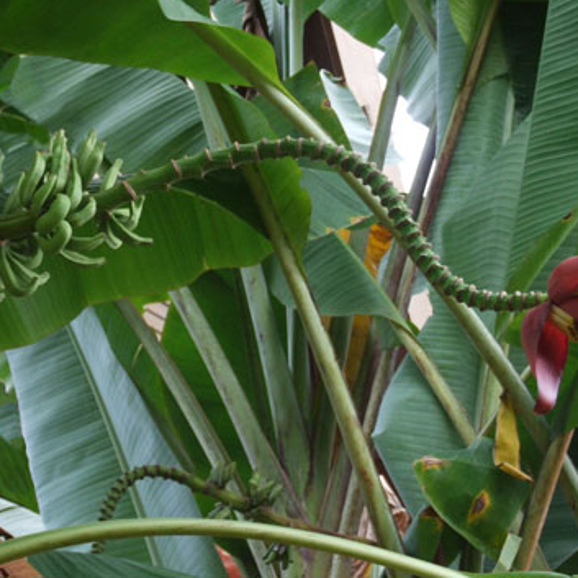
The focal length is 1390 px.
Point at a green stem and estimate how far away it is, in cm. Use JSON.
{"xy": [326, 369], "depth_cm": 230.5}
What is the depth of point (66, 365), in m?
2.884
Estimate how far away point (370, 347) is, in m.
2.924
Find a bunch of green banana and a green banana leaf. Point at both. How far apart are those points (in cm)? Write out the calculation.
Bunch of green banana: pixel (121, 215), depth ≈ 170.1 cm
Green banana leaf: pixel (423, 408), depth ≈ 243.5 cm
Difference in the image plane ≈ 53.3 cm
Depth difference = 243.5 − 170.1 = 73.4 cm
Distance = √(difference in the image plane² + depth difference²) = √(53.3² + 73.4²) = 90.7 cm
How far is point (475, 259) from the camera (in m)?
2.445
